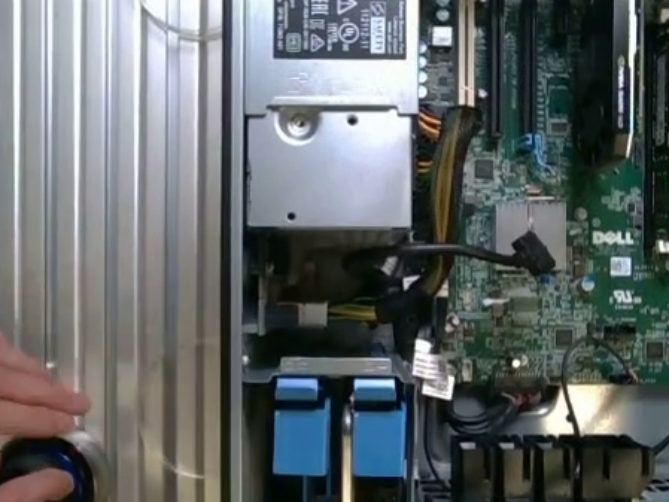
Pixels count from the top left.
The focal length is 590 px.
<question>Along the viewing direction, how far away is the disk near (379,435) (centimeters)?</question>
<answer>23.2</answer>
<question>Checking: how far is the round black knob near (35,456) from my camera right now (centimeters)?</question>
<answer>35.7</answer>
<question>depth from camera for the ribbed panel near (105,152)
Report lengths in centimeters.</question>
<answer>41.2</answer>
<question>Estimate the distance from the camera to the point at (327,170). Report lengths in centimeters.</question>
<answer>23.0</answer>
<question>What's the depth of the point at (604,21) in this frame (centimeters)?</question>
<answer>32.1</answer>
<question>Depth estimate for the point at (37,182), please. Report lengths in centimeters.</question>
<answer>41.2</answer>
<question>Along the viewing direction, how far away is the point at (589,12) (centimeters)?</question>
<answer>34.7</answer>
